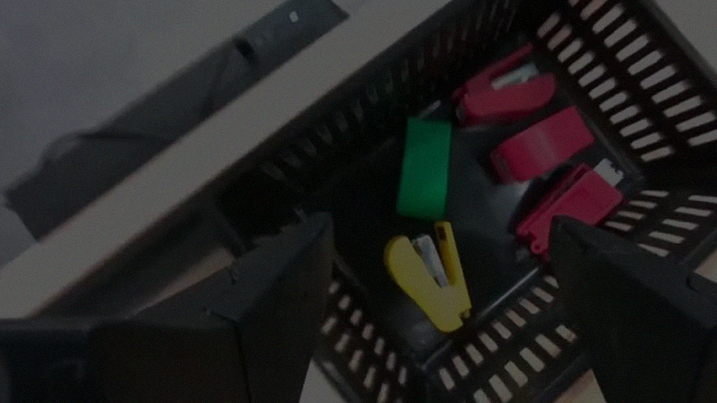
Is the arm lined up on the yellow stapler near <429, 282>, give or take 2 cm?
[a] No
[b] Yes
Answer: [a] No
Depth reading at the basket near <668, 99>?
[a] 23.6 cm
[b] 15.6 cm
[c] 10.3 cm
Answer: [b] 15.6 cm
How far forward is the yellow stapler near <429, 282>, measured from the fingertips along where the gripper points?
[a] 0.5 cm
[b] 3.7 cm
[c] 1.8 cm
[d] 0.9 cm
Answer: [b] 3.7 cm
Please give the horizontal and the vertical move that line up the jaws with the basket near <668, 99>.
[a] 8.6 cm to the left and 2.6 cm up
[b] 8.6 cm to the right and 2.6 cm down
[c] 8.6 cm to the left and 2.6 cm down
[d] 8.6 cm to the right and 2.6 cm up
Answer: [d] 8.6 cm to the right and 2.6 cm up
